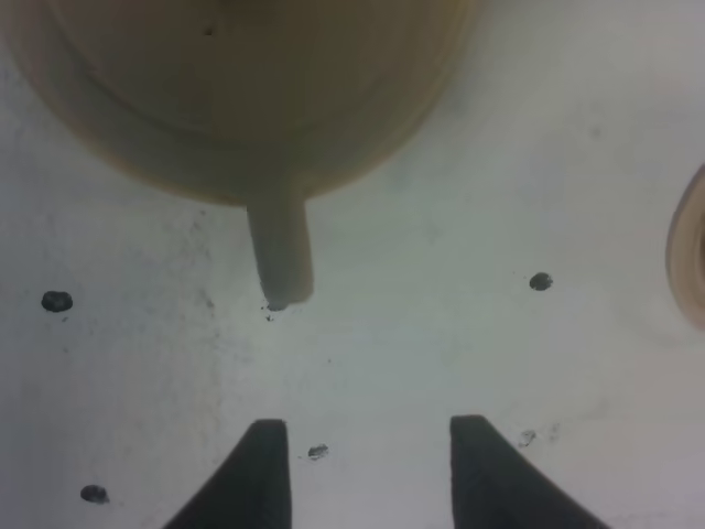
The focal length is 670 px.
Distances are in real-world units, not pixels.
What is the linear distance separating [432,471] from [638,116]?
124 mm

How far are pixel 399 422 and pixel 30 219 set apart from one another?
120 mm

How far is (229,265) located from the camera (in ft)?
0.601

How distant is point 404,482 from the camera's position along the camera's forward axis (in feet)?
0.711

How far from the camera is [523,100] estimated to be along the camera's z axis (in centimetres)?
18.3

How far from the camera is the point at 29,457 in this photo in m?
0.191

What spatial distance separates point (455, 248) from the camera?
0.636 ft

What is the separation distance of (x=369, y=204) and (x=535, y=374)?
0.079 meters

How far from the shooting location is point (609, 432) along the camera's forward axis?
225mm

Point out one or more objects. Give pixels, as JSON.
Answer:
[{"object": "brown teapot", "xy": [264, 66]}]

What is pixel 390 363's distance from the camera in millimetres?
202

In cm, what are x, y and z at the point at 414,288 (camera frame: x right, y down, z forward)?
(1.8, 0.8, 19.6)

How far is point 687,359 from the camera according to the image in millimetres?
221

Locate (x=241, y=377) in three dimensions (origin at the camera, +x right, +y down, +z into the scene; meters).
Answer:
(-0.032, 0.034, 0.194)

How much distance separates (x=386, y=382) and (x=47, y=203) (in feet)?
0.349
